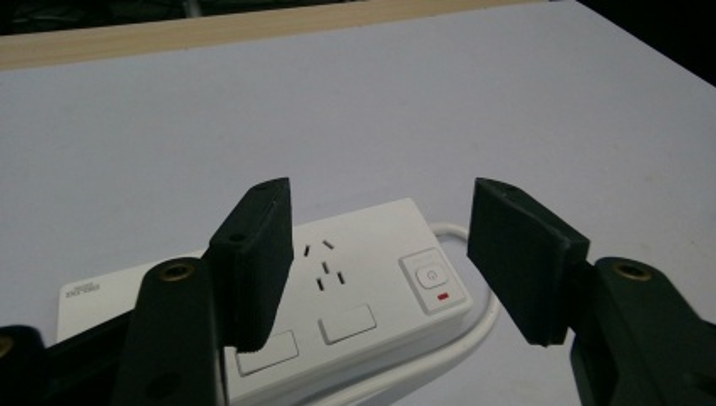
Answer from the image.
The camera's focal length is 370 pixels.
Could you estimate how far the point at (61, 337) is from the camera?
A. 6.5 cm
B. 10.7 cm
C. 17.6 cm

C.

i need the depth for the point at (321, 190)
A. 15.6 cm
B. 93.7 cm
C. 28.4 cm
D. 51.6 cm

C.

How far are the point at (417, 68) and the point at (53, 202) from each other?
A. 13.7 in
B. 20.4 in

A.

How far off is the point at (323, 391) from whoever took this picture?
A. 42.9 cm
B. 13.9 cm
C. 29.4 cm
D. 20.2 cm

D.

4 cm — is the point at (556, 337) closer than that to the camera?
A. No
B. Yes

A.

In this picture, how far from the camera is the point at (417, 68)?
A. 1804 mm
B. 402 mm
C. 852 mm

B.

